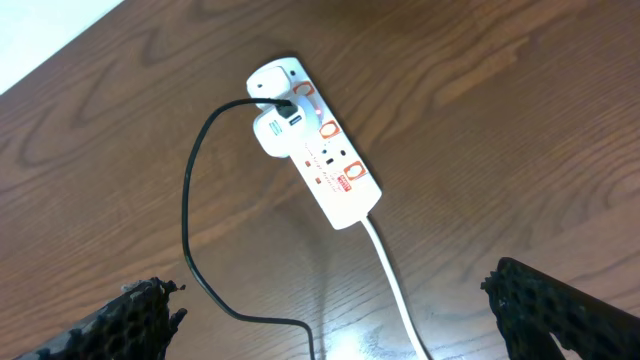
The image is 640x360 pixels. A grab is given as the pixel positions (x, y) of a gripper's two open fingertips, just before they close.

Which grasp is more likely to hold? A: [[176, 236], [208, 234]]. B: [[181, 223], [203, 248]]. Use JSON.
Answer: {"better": "A", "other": "finger_hits_object"}

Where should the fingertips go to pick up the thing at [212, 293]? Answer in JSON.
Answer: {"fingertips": [[174, 235], [209, 226]]}

